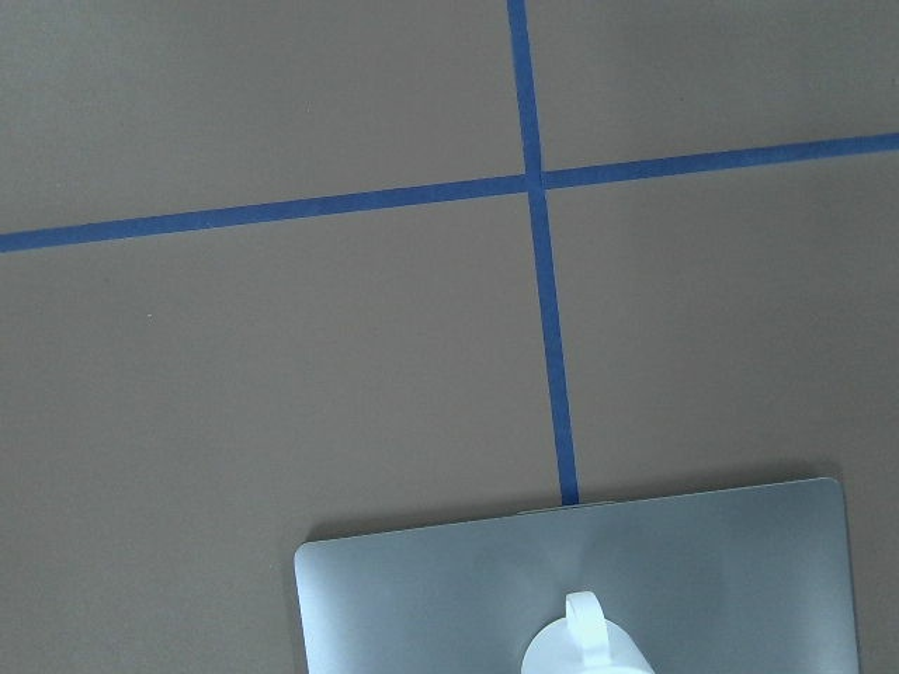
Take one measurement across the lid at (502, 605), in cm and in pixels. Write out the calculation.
True size ≈ 30.6 cm
Edge pixels: (302, 624), (851, 574)
Size in pixels = √((851 − 302)² + (624 − 574)²) = 551 px
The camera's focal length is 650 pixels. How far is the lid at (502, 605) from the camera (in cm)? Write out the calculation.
Distance from the camera = focal length × true size ÷ size in pixels = 650 × 30.6 ÷ 551 = 36.1 cm
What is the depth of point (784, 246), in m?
0.367
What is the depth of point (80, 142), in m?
0.361
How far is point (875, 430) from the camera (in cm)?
37.1
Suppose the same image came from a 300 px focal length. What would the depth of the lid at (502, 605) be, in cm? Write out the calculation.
Distance from the camera = focal length × true size ÷ size in pixels = 300 × 30.6 ÷ 551 = 16.7 cm
